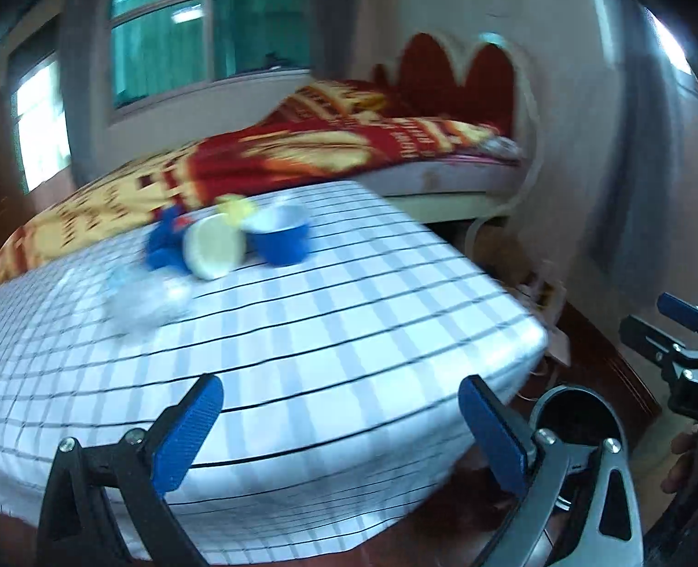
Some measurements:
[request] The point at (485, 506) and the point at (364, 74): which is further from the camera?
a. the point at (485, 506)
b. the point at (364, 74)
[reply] b.
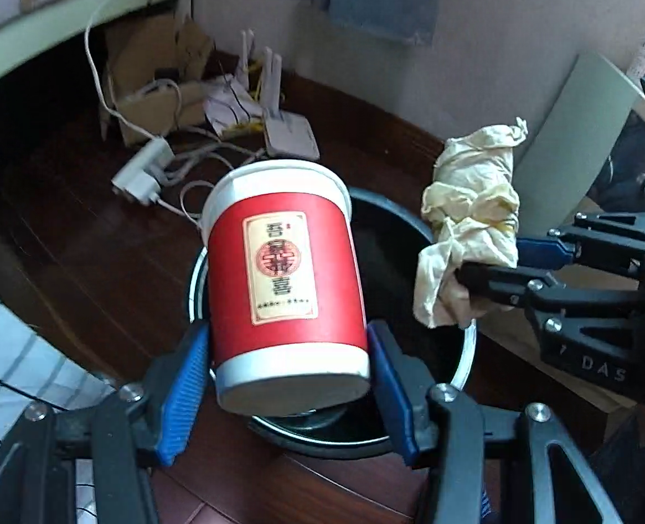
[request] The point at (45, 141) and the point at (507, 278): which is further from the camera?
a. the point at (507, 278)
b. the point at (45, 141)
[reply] b.
